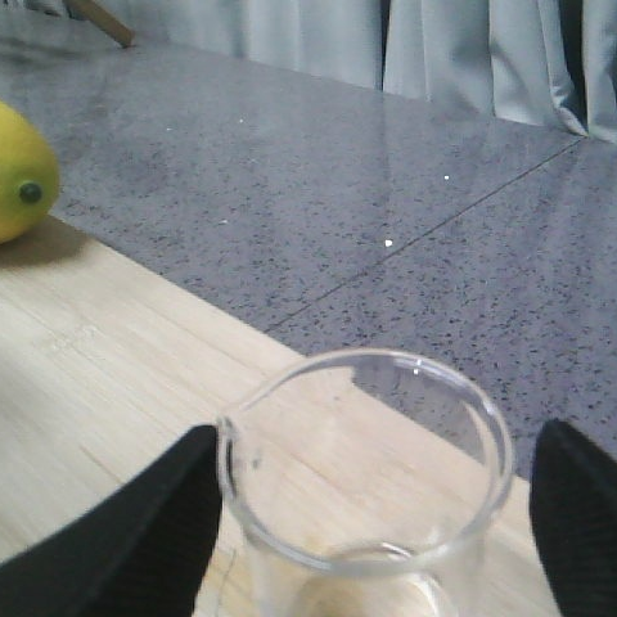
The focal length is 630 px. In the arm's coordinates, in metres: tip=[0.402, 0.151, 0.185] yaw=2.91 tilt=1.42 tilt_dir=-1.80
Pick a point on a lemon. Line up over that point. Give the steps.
Lemon: at (16, 176)
Spot straight below the gripper: (393, 563)
Gap right in the picture ~ -0.144 m
Gap up in the picture ~ 0.158 m
Picture right, in the arm's axes = (cos(yaw), sin(yaw)) = (cos(2.91), sin(2.91)) = (-0.973, 0.230)
Picture up, in the arm's axes = (-sin(yaw), cos(yaw)) = (-0.230, -0.973)
Move = gap right * picture right + gap up * picture up = -0.144 * (-0.973, 0.230) + 0.158 * (-0.230, -0.973) = (0.104, -0.187) m
Target = tip + move = (0.402, 0.151) + (0.104, -0.187) = (0.506, -0.036) m
Distance to move = sqrt(0.104**2 + (-0.187)**2) = 0.214 m
Lined up before moving (within 0.02 m)? 0.214 >= 0.02, so no
